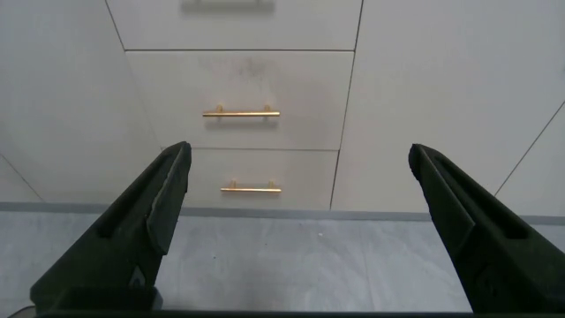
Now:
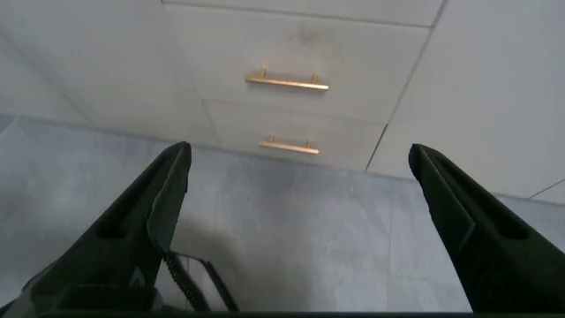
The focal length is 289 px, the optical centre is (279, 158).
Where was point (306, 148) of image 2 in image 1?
[269, 188]
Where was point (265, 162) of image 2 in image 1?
[229, 220]
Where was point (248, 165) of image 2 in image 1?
[211, 226]
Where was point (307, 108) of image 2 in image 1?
[264, 143]
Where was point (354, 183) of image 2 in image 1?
[322, 229]
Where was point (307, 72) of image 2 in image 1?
[259, 104]
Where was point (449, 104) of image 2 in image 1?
[387, 120]
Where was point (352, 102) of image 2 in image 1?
[304, 130]
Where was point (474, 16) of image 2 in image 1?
[383, 36]
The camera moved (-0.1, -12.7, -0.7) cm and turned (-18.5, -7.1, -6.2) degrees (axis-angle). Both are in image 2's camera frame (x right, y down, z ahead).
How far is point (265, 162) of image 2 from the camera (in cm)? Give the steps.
In image 1: (229, 220)
Lens distortion: small
With the camera's turn undone = (229, 220) rotated by (18.5, 7.1, 6.2) degrees = (265, 122)
Shift in y = 122 - 162 = -40 px
Pixels from centre = 122 - 158 = -36 px
Depth = (focal length · move down - pixels from centre · move ahead) / shift = (289 · (-12.7) - (-36) · (-0.7)) / (-40) = (-3670.3 - 25.2) / (-40) = -3695.5 / (-40) = 92.4 cm
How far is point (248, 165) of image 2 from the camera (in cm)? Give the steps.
In image 1: (211, 226)
Lens distortion: small
With the camera's turn undone = (211, 226) rotated by (18.5, 7.1, 6.2) degrees = (247, 126)
Shift in y = 126 - 165 = -39 px
Pixels from centre = 126 - 158 = -32 px
Depth = (focal length · move down - pixels from centre · move ahead) / shift = (289 · (-12.7) - (-32) · (-0.7)) / (-39) = (-3670.3 - 22.4) / (-39) = -3692.7 / (-39) = 94.7 cm
